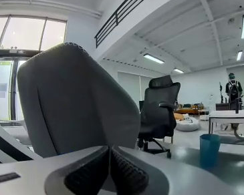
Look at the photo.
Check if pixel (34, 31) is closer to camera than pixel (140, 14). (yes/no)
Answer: No.
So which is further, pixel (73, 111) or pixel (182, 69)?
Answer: Pixel (182, 69).
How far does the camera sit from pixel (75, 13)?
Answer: 11.7 feet.
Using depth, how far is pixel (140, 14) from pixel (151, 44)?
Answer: 4.7 feet.
